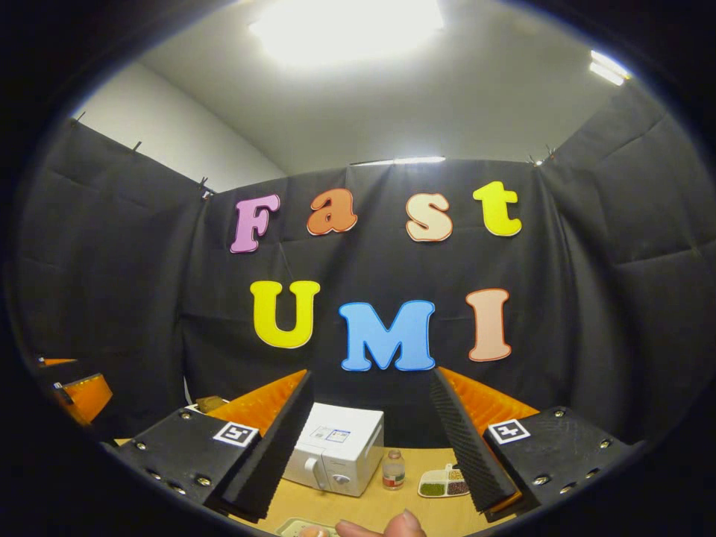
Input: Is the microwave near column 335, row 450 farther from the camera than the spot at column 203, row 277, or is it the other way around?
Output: the spot at column 203, row 277
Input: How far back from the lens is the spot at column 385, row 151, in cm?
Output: 243.1 cm
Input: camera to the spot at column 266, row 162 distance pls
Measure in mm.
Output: 2570 mm
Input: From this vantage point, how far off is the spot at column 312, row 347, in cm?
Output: 78.7 cm
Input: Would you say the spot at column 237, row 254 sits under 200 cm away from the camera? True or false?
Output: true
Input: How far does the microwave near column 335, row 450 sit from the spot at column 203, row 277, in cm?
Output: 101.8 cm
